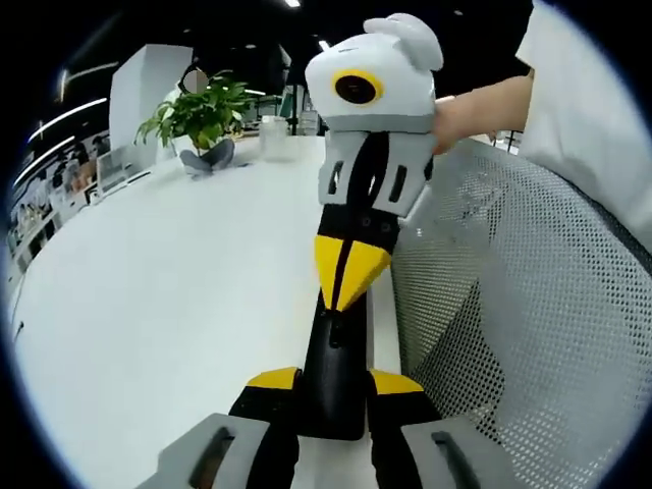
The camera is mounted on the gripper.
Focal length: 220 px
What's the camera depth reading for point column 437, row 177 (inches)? 8.9
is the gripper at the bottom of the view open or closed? it's closed around something, with a finger on each side.
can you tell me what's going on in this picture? a gripper with yellow-tipped fingers is at a long black object by the edge of a white table, while a person holds a second white, black and yellow gripper against it, with a leafy plant and an office behind.
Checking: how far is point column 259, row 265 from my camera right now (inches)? 8.2
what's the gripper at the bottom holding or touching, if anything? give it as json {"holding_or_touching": "long black object"}
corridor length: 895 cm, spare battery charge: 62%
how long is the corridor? the corridor is 895 cm long.
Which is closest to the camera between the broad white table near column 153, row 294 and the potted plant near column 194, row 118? broad white table
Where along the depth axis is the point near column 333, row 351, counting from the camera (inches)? 4.6
